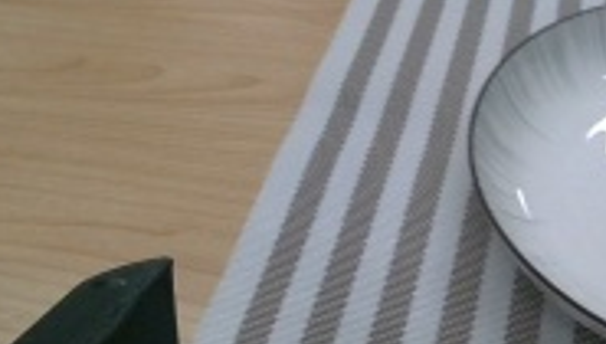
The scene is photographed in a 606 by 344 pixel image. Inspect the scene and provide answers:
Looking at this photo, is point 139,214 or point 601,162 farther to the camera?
point 139,214

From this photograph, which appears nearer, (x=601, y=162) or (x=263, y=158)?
(x=601, y=162)

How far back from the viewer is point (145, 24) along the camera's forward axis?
1.288 feet

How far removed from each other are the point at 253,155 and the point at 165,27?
113mm

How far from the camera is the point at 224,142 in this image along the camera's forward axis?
1.051 ft

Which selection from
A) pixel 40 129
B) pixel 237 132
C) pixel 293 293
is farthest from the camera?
pixel 40 129

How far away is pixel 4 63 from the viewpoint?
38.5 cm

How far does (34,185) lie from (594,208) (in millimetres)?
231

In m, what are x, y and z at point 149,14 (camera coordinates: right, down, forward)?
(-0.079, -0.081, 0.399)

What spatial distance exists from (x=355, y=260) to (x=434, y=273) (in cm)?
3.0

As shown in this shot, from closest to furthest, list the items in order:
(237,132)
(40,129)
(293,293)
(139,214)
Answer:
(293,293), (139,214), (237,132), (40,129)

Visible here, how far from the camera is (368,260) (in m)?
0.262

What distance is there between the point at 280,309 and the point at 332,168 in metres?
0.070

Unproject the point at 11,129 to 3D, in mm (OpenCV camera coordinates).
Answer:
(-132, -18, 347)

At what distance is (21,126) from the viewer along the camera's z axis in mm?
347

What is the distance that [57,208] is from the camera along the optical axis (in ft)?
1.005

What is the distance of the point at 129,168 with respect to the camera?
317 mm

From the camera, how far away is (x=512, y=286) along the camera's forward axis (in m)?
0.245

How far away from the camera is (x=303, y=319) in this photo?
249 mm

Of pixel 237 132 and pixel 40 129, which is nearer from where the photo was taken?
pixel 237 132

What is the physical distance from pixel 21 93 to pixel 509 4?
243 mm

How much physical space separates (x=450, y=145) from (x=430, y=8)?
0.102m

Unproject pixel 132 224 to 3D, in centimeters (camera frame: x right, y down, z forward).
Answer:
(-6.7, 2.2, 29.4)
